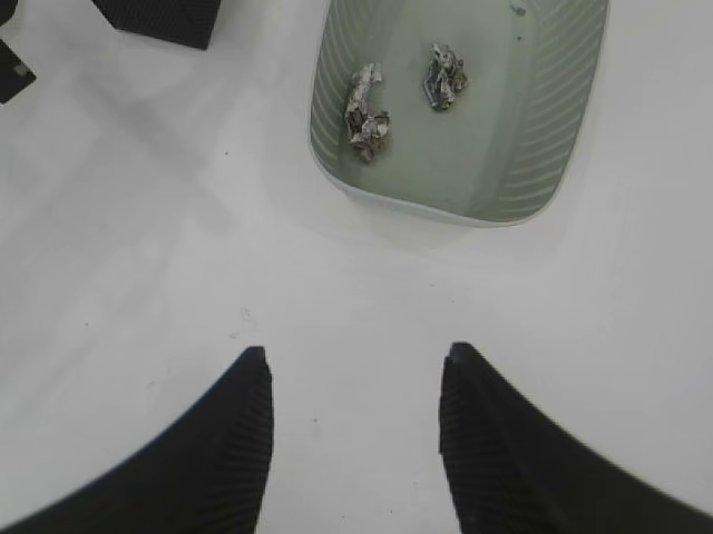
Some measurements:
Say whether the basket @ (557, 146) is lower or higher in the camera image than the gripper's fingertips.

In the camera image, the basket @ (557, 146) appears higher than the gripper's fingertips.

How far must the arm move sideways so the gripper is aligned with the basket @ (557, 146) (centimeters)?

12.8 cm to the right to line up with the basket @ (557, 146).

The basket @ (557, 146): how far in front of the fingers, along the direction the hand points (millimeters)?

Something like 225 mm.

